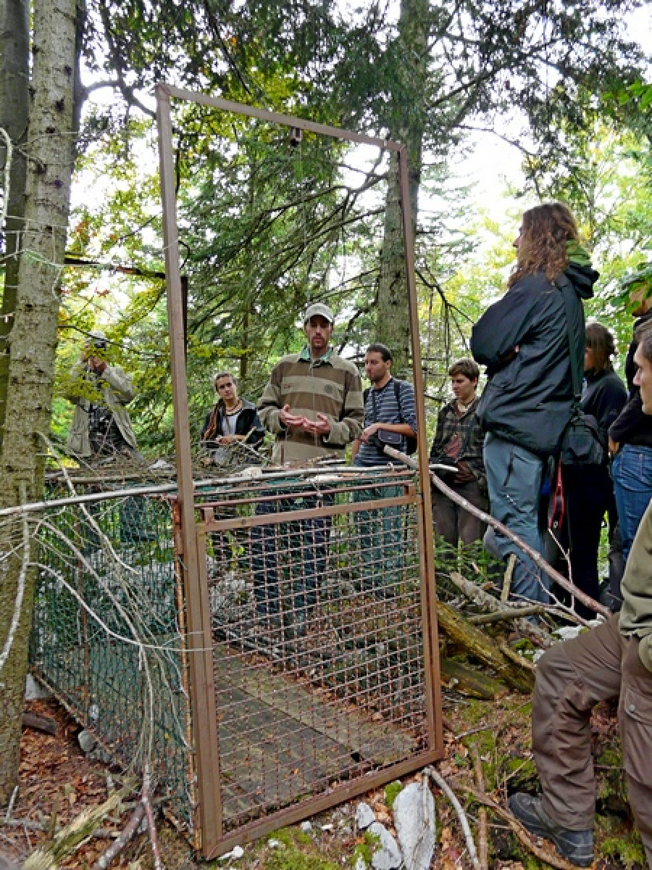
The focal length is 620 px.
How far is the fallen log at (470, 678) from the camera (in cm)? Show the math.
Edge pixels: (440, 660), (507, 692)
Physical size ≈ 38.9 cm
Apparent size = √((507 − 440)² + (692 − 660)²) = 74 px
Distance from the camera = focal length × physical size ÷ apparent size = 620 × 38.9 ÷ 74 = 325.9 cm
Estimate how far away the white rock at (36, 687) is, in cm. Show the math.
Edge pixels: (29, 673), (29, 701)
Physical size ≈ 15.8 cm
Apparent size = 701 − 673 = 28 px
Distance from the camera = focal length × physical size ÷ apparent size = 620 × 15.8 ÷ 28 = 349.9 cm
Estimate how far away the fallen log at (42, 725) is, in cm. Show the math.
Edge pixels: (21, 718), (58, 728)
Physical size ≈ 19.2 cm
Apparent size = √((58 − 21)² + (728 − 718)²) = 38 px
Distance from the camera = focal length × physical size ÷ apparent size = 620 × 19.2 ÷ 38 = 313.3 cm
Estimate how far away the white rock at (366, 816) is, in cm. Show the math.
Edge pixels: (363, 802), (363, 830)
Physical size ≈ 11.2 cm
Apparent size = 830 − 802 = 28 px
Distance from the camera = focal length × physical size ÷ apparent size = 620 × 11.2 ÷ 28 = 248.0 cm
